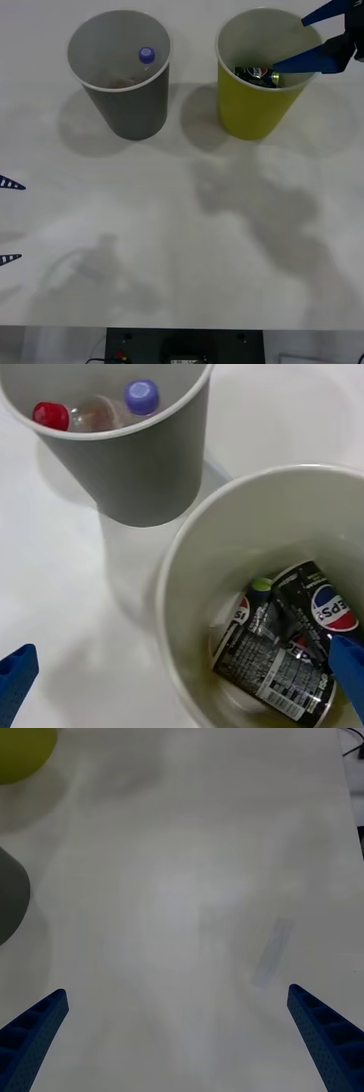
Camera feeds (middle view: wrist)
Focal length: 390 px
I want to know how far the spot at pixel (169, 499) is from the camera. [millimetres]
467 mm
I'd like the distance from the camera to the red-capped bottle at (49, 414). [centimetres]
37.0 cm
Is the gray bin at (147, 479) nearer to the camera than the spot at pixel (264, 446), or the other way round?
The gray bin at (147, 479)
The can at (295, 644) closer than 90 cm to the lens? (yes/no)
Yes
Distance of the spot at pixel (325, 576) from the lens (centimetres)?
38.7 cm
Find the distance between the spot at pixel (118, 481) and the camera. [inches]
15.6 in
